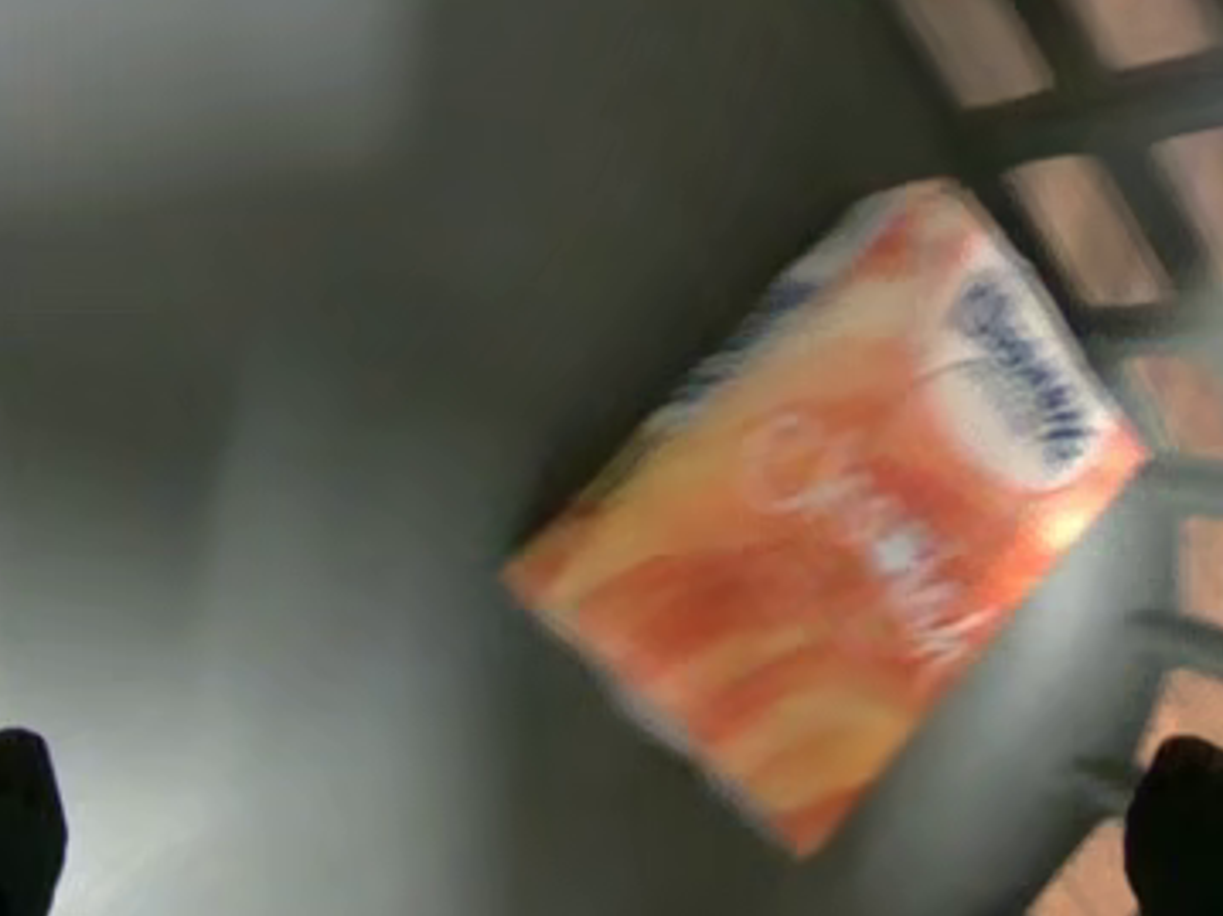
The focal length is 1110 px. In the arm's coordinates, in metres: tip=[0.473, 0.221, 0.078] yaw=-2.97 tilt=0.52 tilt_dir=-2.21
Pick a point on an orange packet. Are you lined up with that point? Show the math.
Orange packet: at (839, 505)
Spot straight below the gripper: (419, 620)
Offset right in the image ≈ 0.047 m
Offset up in the image ≈ 0.017 m
Image right, in the arm's axes = (cos(yaw), sin(yaw)) = (cos(-2.97), sin(-2.97)) = (-0.985, -0.171)
Image up, in the arm's axes = (-sin(yaw), cos(yaw)) = (0.171, -0.985)
Move = offset right × image right + offset up × image up = 0.047 × (-0.985, -0.171) + 0.017 × (0.171, -0.985) = (-0.043, -0.025) m
Target = tip + move = (0.473, 0.221) + (-0.043, -0.025) = (0.430, 0.196) m
Distance to move = √((-0.043)² + (-0.025)²) = 0.050 m
Lined up (within 0.02 m)? 0.050 ≥ 0.02, so no
